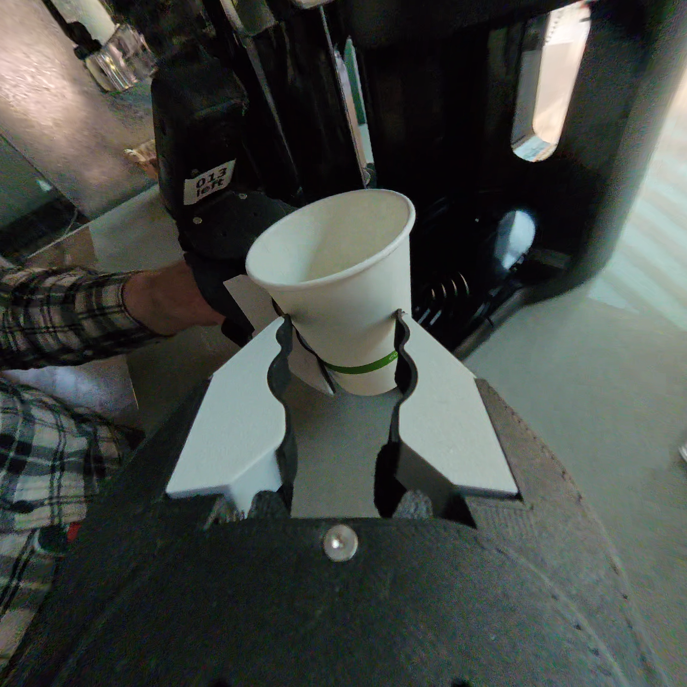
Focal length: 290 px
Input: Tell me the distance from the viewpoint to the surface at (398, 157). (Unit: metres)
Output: Approximately 0.334 metres.
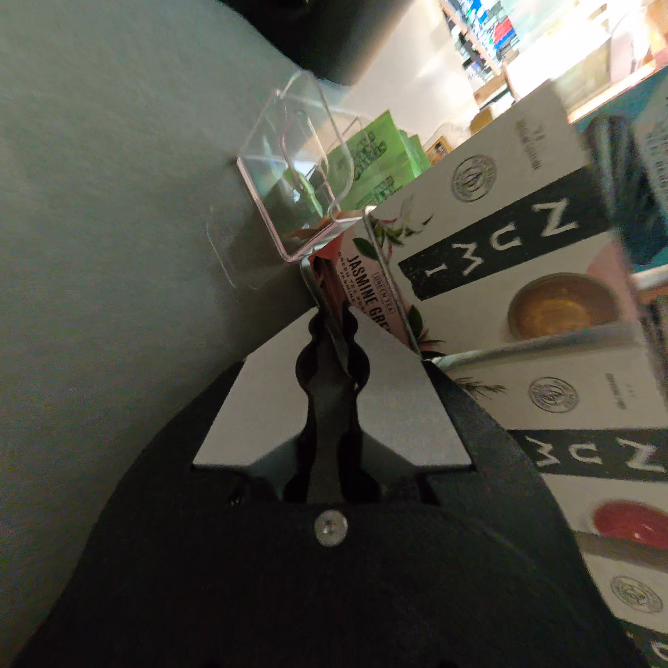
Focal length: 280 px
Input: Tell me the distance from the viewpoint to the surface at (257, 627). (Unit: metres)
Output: Approximately 0.039 metres.
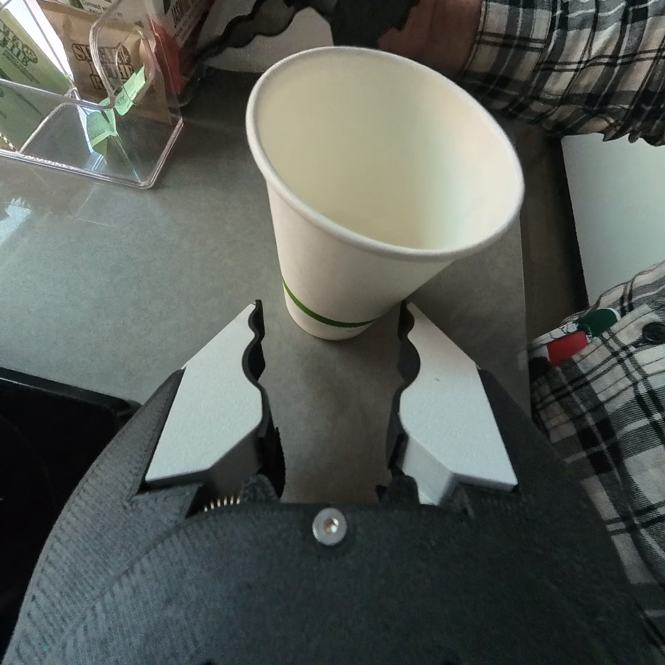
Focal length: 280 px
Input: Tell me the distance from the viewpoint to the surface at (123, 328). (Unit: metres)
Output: Approximately 0.157 metres.
